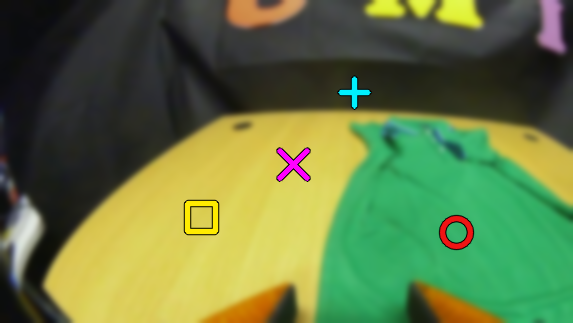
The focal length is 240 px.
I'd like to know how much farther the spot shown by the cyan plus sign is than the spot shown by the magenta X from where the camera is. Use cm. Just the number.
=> 24.7
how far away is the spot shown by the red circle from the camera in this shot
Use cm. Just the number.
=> 18.1
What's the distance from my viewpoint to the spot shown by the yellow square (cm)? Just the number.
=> 27.5
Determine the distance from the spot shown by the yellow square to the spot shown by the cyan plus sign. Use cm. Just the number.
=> 53.0
